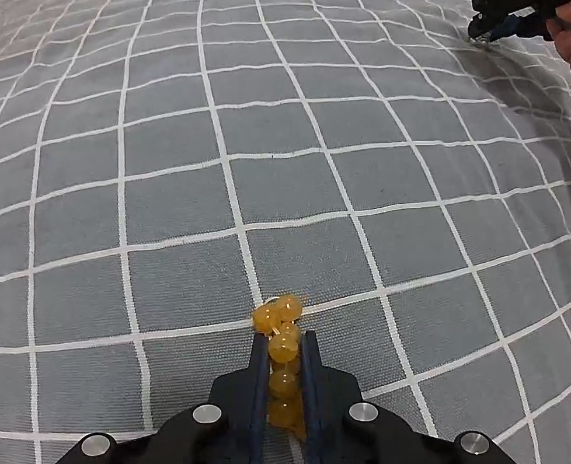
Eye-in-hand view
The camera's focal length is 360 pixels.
How far is point (365,210) from where the picture was taken? Answer: 15.4 centimeters
How far away does the checked bedspread seen at (111,141) sit from the point where this was shot? Answer: 16.4 centimeters
